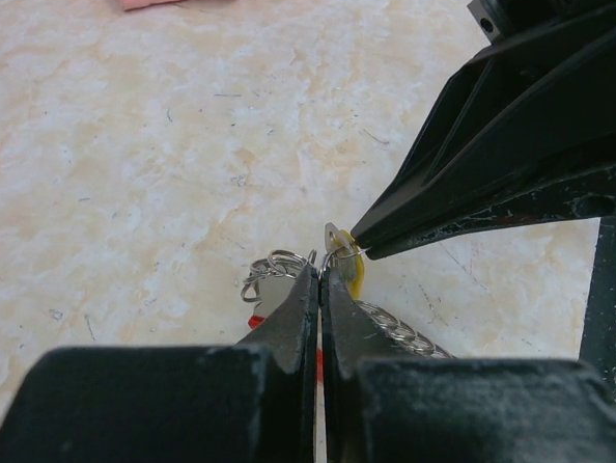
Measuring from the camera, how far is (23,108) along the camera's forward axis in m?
0.36

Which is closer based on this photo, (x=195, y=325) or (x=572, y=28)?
(x=572, y=28)

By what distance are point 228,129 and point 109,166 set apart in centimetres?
10.1

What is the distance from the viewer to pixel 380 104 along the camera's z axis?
1.211 feet

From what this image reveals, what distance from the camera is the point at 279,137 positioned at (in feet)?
1.14

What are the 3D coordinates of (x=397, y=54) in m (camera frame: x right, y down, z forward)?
(0.092, -0.181, 0.409)

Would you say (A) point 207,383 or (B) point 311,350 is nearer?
(A) point 207,383

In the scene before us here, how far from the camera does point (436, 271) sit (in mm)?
282

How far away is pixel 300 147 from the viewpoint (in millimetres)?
340

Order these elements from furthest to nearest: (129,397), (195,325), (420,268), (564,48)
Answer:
(420,268), (195,325), (564,48), (129,397)

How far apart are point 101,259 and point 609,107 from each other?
0.961 ft

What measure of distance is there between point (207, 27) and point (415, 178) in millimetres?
368

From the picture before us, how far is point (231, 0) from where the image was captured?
0.45 meters

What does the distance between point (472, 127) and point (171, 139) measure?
27.1cm

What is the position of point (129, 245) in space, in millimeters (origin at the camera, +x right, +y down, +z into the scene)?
(-127, 10, 290)

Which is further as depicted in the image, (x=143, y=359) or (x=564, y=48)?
(x=564, y=48)

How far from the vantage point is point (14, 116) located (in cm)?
35.4

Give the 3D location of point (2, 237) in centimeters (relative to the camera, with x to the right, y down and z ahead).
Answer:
(-21.8, 0.4, 29.2)

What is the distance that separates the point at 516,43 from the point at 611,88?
0.04 metres

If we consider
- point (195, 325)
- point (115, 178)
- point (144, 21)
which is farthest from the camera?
point (144, 21)

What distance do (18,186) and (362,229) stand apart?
295 millimetres

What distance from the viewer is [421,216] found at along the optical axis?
0.14 meters

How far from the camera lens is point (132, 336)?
257 millimetres
